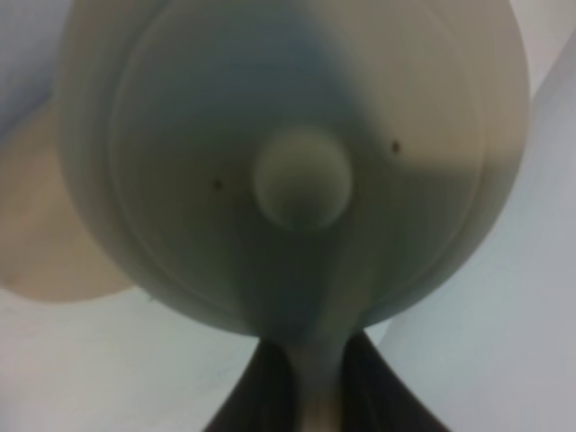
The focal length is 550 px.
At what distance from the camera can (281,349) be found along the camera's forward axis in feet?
0.353

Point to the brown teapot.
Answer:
[297, 171]

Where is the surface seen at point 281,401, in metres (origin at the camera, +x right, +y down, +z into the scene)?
(-0.001, 0.031, 0.092)

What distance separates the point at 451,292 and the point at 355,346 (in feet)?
1.401

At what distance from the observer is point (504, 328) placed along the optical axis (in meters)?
0.480

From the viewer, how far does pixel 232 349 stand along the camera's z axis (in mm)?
391

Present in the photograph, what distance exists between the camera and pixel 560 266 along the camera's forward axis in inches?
17.48

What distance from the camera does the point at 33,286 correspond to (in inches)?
8.53

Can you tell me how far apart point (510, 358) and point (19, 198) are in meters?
0.426

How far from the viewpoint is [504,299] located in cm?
47.8

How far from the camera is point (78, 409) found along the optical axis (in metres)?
0.322

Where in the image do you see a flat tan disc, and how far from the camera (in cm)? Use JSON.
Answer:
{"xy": [50, 238], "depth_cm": 20.4}

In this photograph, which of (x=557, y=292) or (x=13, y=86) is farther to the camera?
(x=557, y=292)

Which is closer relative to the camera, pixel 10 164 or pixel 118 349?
pixel 10 164

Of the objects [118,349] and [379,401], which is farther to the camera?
[118,349]

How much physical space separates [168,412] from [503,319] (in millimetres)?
289

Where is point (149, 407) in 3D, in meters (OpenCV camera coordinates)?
(-0.096, 0.130, 0.378)

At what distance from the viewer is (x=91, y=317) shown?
0.873ft

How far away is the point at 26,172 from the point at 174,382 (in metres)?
0.228
